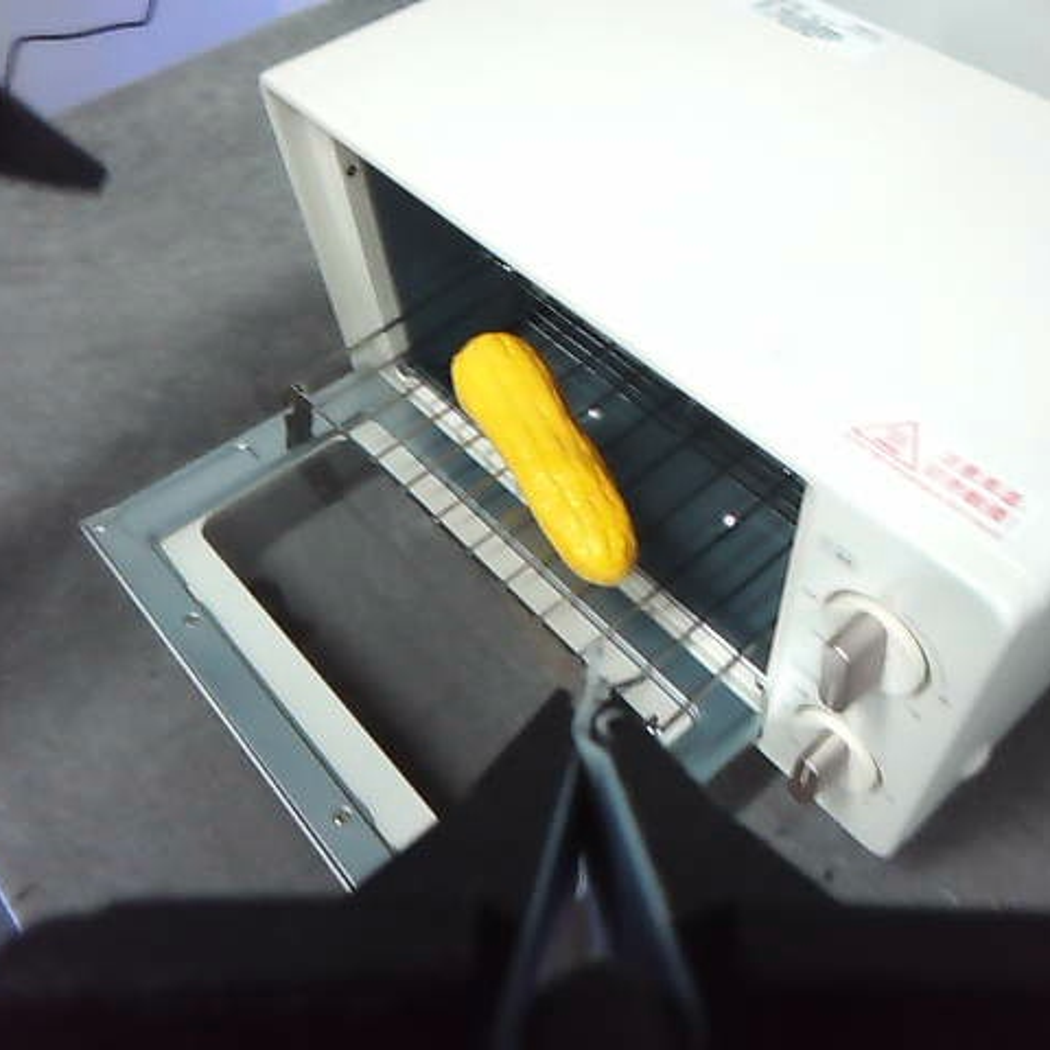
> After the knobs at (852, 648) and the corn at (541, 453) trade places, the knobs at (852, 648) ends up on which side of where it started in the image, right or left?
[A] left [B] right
A
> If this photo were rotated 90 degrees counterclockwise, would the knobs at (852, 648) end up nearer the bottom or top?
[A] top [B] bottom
A
